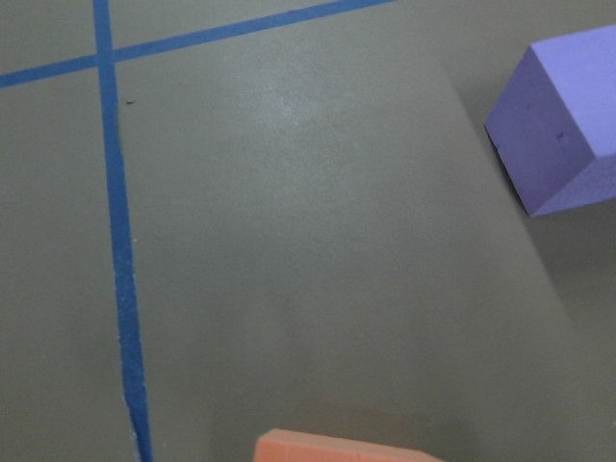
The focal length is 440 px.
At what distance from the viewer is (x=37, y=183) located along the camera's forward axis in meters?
0.24

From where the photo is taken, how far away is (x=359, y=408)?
19.4cm

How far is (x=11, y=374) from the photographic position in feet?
0.67

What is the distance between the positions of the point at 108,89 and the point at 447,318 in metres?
0.23

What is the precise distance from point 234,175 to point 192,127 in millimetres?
40

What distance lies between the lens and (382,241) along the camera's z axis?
0.729 ft

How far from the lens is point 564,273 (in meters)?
0.21

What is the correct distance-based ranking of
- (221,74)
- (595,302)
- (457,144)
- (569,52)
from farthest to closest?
(221,74) > (457,144) > (595,302) > (569,52)

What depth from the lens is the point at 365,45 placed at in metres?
0.27

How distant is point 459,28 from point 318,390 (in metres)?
0.23

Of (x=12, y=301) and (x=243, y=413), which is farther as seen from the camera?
(x=12, y=301)

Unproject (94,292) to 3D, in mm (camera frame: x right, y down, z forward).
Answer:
(-104, 31, 217)

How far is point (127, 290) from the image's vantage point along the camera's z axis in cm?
21.7

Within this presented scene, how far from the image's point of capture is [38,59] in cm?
27.2

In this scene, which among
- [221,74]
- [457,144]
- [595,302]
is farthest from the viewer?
[221,74]

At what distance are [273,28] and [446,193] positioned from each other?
0.15 m

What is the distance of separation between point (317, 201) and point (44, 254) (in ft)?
0.46

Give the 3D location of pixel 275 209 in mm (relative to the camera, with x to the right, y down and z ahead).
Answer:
(-17, -10, 230)

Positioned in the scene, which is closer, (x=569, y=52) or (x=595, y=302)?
(x=569, y=52)

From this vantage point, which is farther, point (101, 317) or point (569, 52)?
point (101, 317)

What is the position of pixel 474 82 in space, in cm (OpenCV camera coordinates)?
(9.6, -8.5, 25.6)

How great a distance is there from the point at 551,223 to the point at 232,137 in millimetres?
173

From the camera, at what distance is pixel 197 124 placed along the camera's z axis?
251 millimetres
